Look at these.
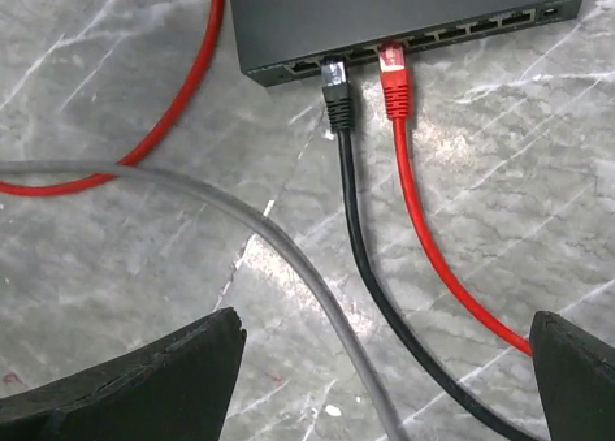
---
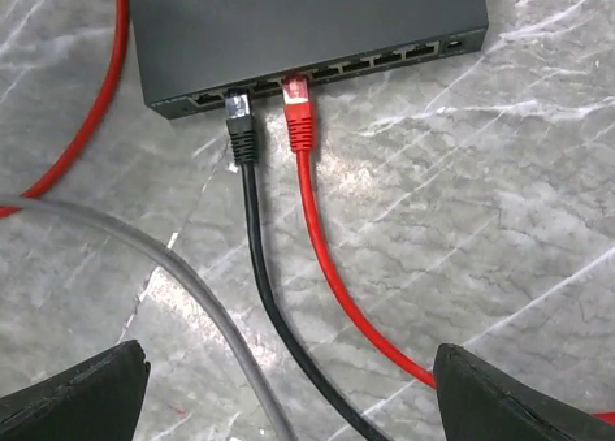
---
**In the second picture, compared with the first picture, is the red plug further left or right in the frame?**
left

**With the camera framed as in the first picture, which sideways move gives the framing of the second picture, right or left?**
right

